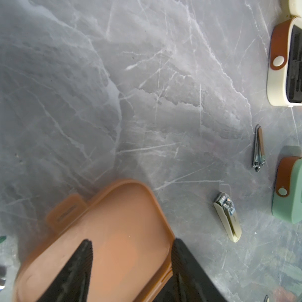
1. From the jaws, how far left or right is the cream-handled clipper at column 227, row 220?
11.8 centimeters right
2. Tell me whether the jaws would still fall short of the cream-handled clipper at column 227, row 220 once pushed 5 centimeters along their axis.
yes
